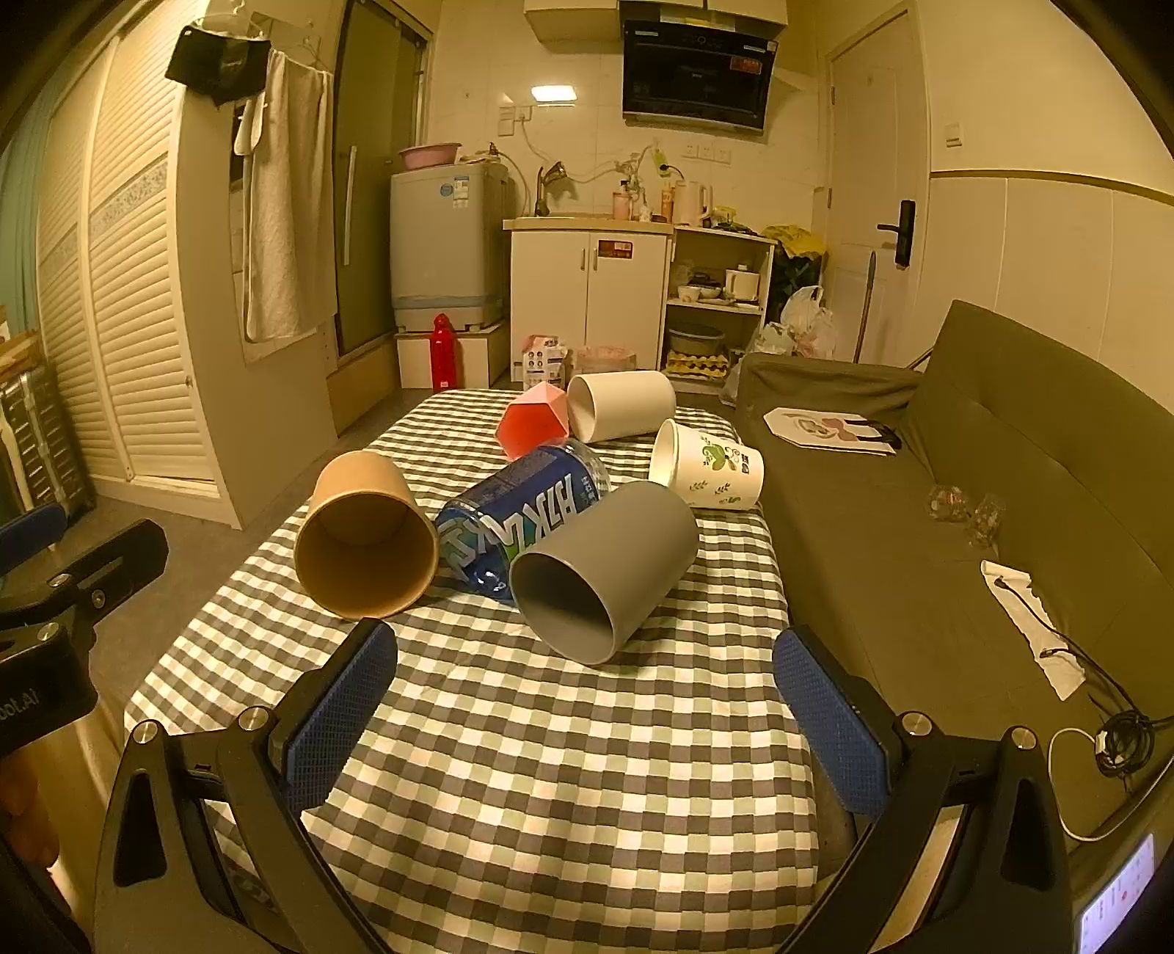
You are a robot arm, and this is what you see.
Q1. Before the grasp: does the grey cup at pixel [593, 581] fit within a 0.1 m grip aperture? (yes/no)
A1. Yes.

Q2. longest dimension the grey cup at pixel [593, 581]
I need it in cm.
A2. Approx. 11.7 cm.

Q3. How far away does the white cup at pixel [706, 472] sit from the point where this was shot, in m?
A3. Approx. 0.337 m.

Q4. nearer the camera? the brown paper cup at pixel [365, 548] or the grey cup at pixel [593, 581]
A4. The grey cup.

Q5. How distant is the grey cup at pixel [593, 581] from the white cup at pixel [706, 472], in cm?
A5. Approx. 16.9 cm.

